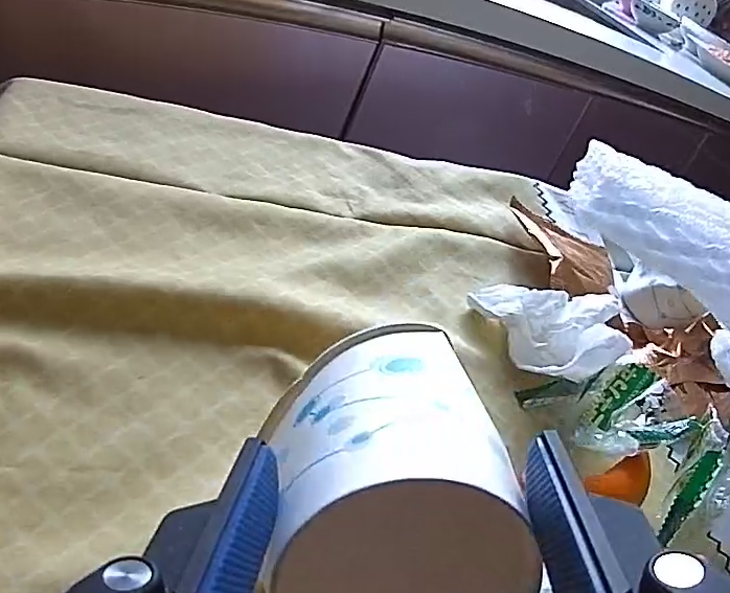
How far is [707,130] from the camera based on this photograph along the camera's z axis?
0.960 m

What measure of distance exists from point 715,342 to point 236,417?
21.4 cm

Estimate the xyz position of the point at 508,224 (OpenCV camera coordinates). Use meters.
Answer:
(0.092, -0.046, 0.404)

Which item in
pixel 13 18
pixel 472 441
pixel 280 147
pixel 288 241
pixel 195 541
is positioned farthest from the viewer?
pixel 13 18

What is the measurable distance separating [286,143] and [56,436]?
0.247 m

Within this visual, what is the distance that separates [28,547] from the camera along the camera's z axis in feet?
0.516

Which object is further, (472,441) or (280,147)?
(280,147)

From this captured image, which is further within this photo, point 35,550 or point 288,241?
point 288,241

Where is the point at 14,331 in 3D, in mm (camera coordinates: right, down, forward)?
(-128, 13, 210)

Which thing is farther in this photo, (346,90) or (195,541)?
(346,90)

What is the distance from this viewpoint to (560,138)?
814 mm

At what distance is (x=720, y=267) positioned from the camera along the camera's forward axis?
5.51 inches

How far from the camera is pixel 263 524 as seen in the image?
103mm

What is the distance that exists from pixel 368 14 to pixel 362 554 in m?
0.580

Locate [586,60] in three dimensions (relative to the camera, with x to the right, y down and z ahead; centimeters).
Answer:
(27.4, -29.6, 73.3)

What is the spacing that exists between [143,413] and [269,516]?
0.118 meters

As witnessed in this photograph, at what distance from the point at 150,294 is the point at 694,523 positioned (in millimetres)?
266

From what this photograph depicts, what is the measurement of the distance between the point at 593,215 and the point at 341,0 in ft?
1.626

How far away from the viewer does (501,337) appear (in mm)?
320

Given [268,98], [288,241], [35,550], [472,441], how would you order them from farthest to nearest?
[268,98] → [288,241] → [35,550] → [472,441]

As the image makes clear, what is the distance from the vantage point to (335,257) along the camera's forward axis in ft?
1.020

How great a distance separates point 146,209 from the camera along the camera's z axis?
288 millimetres

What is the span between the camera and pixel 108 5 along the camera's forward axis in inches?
18.37
